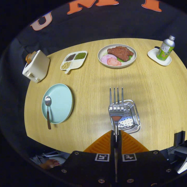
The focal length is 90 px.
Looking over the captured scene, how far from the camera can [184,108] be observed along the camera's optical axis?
0.20m

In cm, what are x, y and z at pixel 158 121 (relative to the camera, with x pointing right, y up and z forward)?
(23.7, -12.4, 23.4)

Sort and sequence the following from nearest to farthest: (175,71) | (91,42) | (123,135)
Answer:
(123,135) < (175,71) < (91,42)

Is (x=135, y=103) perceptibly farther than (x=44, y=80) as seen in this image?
No

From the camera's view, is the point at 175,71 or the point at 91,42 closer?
the point at 175,71

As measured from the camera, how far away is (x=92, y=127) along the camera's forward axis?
309 mm

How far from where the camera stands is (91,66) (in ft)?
1.38

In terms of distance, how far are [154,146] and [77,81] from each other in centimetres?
47.3

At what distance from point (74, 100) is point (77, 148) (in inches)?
9.71

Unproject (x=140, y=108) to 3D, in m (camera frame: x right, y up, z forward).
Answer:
(0.171, -0.066, 0.277)

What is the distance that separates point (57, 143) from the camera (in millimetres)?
330

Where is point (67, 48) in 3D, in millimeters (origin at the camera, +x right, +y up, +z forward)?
(-243, 414, 592)

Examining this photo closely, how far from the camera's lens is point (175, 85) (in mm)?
253

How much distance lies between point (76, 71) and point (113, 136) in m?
0.40

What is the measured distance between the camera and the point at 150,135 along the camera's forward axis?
225 mm

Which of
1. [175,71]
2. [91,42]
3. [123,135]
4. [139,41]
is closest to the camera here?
[123,135]

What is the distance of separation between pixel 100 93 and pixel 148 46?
462 mm

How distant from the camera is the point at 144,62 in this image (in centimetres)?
34.3

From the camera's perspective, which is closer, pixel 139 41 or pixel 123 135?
pixel 123 135

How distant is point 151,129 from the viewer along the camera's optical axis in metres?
0.23

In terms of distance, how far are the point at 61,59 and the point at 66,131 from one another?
1.724 feet

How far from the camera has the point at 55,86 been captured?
0.41 m

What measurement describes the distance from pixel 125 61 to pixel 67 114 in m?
0.38
